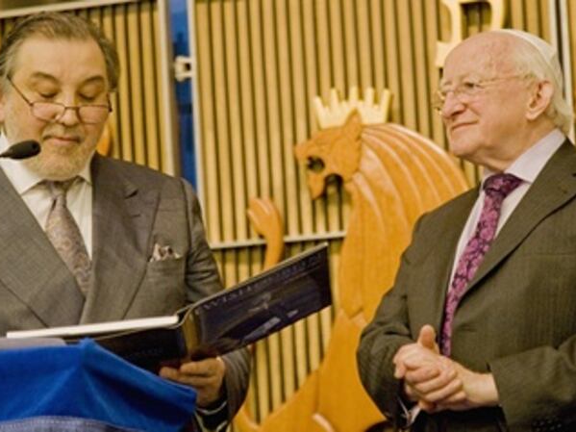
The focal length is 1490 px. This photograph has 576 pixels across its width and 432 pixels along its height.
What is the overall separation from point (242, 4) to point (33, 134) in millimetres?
1789

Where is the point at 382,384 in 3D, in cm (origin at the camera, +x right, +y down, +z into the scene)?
(22, 39, 348)

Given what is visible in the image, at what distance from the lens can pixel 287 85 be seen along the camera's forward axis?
4.83 meters

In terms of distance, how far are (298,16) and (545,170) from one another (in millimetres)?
1599

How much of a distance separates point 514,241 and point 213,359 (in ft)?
2.56

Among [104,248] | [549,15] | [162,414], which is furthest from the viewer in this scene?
[549,15]

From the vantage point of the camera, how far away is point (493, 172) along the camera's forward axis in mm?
3560

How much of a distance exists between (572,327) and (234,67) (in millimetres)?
1962

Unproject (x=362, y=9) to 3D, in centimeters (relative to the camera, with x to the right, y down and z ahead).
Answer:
(24, -66, 479)

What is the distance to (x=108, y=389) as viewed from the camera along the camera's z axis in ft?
7.36

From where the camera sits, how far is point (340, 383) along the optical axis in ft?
15.3

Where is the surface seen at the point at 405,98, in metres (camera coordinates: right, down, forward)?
(0.37, -0.37, 4.71)

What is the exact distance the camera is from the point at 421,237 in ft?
12.1

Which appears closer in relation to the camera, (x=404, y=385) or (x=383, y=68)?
(x=404, y=385)

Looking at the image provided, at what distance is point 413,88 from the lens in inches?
185

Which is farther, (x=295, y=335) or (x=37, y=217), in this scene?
(x=295, y=335)

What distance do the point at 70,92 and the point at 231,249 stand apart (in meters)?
1.69

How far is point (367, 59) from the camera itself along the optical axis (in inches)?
187

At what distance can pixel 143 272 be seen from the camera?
318 centimetres

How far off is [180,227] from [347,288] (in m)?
1.46

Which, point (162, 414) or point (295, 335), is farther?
point (295, 335)

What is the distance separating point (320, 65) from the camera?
15.7 feet

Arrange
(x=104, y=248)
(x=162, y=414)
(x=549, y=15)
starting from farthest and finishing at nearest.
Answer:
(x=549, y=15)
(x=104, y=248)
(x=162, y=414)
